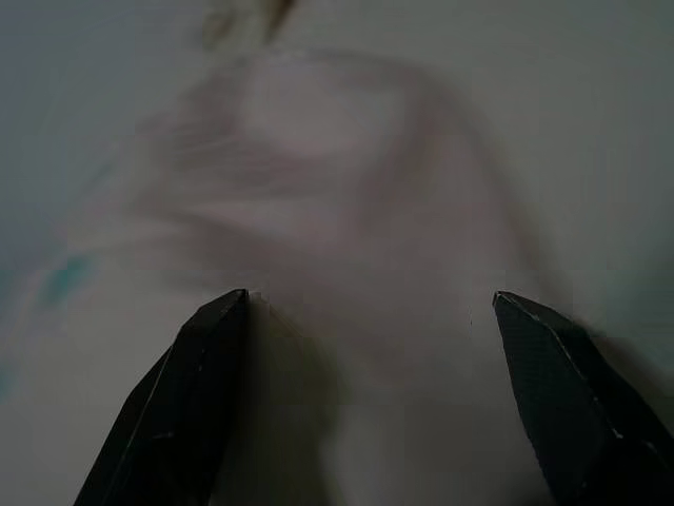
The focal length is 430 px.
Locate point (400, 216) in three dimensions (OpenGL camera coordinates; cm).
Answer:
(1.9, 1.0, -12.5)

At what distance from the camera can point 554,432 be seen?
0.080 m

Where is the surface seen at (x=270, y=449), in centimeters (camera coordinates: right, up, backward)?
(-1.3, -4.0, -8.7)

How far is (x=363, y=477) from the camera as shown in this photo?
8.9 centimetres

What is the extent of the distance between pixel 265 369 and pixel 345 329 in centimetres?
2.1

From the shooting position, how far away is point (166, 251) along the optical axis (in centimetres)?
12.7

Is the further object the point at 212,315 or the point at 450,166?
the point at 450,166

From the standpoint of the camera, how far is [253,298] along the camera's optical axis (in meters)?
0.113

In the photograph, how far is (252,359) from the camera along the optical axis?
99mm

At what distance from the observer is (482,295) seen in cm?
11.0

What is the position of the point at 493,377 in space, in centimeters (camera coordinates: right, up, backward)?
(3.6, -2.9, -9.8)

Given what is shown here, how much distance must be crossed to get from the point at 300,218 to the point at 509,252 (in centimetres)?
5.9

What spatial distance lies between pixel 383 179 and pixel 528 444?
8.0 cm

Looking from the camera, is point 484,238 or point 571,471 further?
point 484,238

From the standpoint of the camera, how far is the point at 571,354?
7.6 centimetres

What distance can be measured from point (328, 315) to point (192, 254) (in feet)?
0.148

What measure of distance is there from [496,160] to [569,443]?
84 millimetres

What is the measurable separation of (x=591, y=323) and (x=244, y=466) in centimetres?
8.5

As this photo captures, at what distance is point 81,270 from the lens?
132mm

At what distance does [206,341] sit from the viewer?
0.080 m
